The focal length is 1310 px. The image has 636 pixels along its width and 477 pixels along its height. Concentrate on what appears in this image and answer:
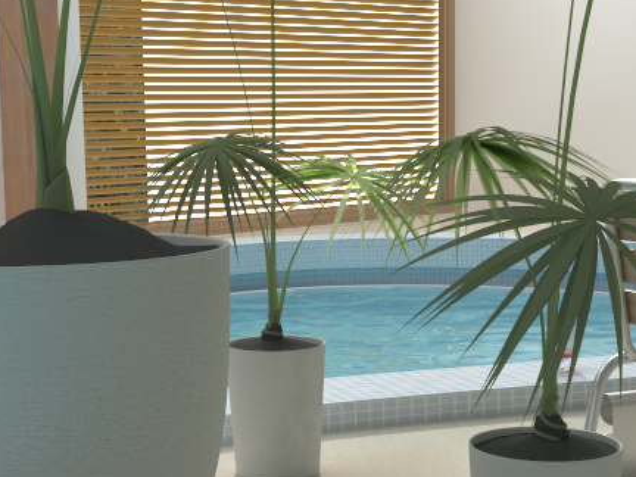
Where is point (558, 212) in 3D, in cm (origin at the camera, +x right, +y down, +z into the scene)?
(33, -3, 183)

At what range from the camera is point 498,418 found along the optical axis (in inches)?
150

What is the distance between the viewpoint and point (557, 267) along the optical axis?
1764 mm

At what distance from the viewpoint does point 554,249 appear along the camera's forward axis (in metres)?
1.80

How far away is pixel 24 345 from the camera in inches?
80.5

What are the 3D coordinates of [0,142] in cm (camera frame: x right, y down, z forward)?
(-213, -65, 868)

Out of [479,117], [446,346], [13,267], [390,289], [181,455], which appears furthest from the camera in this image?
[479,117]

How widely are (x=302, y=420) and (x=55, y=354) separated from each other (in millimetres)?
1166

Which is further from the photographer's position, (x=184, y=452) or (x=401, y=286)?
(x=401, y=286)

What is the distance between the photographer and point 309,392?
10.3ft

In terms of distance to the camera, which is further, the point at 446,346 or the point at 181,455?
the point at 446,346

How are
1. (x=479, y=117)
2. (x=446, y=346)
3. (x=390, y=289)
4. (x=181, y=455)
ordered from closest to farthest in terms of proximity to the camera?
(x=181, y=455), (x=446, y=346), (x=390, y=289), (x=479, y=117)

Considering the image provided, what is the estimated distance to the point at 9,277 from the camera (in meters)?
2.03

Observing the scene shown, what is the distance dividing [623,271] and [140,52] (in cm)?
770

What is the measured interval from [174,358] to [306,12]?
935 cm

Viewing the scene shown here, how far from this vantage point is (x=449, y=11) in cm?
1218

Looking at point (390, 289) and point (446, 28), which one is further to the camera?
point (446, 28)

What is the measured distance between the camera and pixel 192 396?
2.21 m

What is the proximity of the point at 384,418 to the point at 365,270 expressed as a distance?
5.40 metres

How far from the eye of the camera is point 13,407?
2057 mm

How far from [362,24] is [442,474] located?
29.3ft

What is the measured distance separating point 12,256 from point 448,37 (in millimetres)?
10332

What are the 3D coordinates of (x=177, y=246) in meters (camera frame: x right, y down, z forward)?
(-0.27, 0.02, 2.49)
